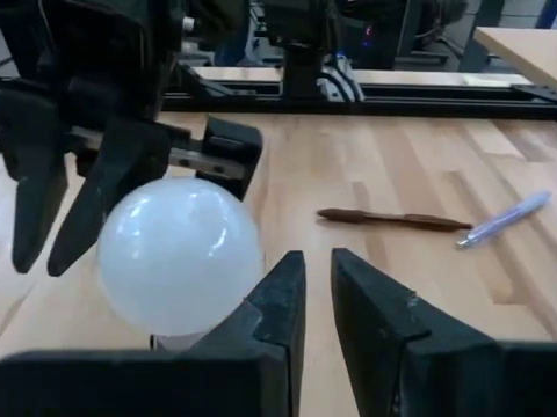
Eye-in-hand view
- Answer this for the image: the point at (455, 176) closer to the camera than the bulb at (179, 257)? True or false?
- False.
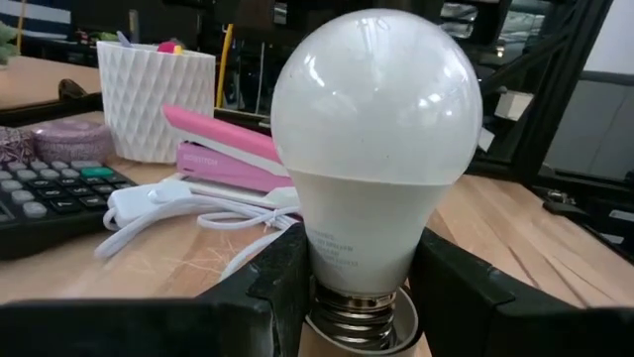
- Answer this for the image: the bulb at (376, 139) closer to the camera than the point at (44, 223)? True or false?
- True.
